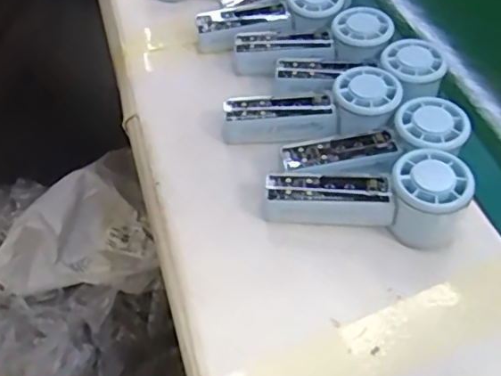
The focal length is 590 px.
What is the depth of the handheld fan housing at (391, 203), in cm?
46.2
